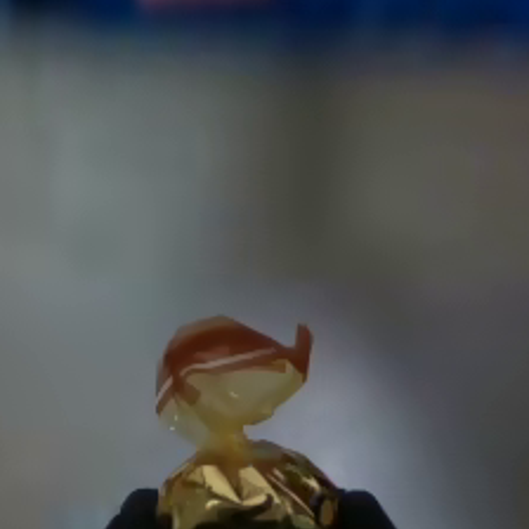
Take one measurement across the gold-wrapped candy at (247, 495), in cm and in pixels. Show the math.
True size ≈ 2.0 cm
Edges: (159, 495), (336, 495)
Size in the image = 336 − 159 = 177 px
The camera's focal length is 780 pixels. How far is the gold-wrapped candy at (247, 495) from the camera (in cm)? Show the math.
Distance from the camera = focal length × true size ÷ size in the image = 780 × 2.0 ÷ 177 = 8.8 cm
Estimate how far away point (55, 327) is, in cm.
22.3
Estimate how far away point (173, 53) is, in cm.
21.2
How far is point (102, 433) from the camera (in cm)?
22.7
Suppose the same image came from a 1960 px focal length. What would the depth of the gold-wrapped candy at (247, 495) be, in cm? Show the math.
Distance from the camera = focal length × true size ÷ size in the image = 1960 × 2.0 ÷ 177 = 22.1 cm
